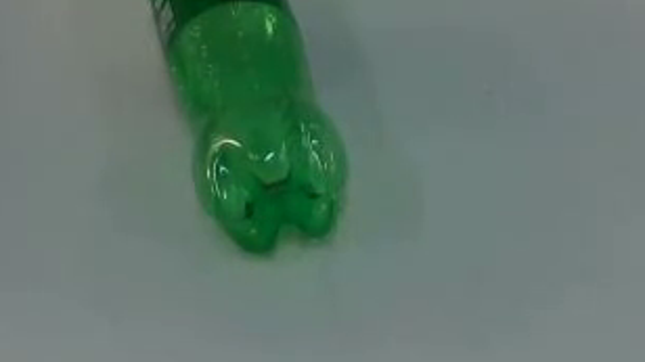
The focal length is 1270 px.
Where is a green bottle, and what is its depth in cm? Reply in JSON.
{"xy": [269, 157], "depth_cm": 48.7}
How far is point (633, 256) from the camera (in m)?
0.51
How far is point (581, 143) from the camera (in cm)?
55.3
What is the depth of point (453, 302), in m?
0.50
